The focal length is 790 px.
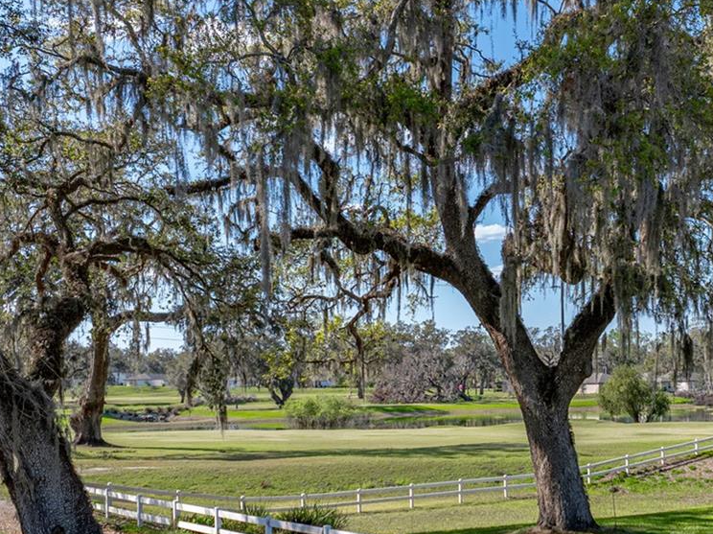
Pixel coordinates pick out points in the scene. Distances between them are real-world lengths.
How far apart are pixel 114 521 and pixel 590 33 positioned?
613 inches

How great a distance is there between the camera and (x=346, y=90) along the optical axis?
477 inches

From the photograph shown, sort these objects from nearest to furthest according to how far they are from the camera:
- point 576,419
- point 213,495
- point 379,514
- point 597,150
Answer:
point 597,150
point 379,514
point 213,495
point 576,419

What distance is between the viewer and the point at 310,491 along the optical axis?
28419mm

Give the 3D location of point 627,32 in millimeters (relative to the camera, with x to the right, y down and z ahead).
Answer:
(3844, -3293, 11169)

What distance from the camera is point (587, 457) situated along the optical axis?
31654 millimetres

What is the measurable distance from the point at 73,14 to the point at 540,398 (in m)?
9.58

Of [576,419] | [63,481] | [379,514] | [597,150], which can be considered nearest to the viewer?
[597,150]

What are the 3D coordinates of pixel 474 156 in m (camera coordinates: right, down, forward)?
(1.82, -1.62, 12.05)

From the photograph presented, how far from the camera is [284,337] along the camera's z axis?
1700 centimetres

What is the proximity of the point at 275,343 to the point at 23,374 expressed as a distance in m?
4.23

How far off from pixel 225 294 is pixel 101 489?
32.9 ft

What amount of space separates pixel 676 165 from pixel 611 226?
1.21 m

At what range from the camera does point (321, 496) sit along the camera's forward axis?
2397 centimetres

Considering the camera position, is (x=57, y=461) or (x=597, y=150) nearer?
(x=597, y=150)

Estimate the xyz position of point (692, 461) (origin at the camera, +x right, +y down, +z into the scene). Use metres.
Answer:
(12.69, 7.30, 27.58)

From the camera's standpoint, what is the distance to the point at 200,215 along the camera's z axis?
15.0 metres

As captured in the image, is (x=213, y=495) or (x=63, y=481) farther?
(x=213, y=495)

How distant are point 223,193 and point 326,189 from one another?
181 cm

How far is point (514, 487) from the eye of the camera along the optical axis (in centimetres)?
2499

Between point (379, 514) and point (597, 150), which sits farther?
point (379, 514)

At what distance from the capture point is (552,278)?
1339 cm

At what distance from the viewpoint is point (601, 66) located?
10996 millimetres
